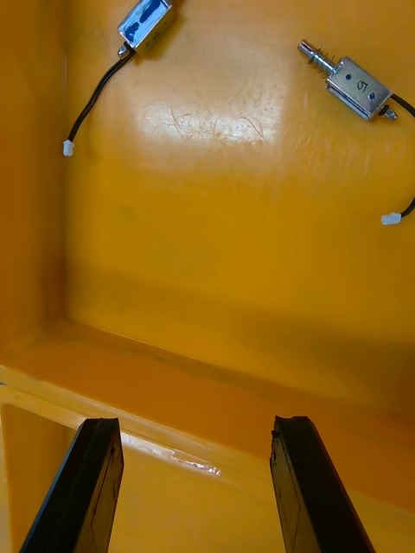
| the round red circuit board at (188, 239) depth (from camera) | Round red circuit board not visible |
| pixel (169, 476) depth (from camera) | 12 inches |
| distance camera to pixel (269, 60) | 7 inches |
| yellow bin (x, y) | (216, 259) |
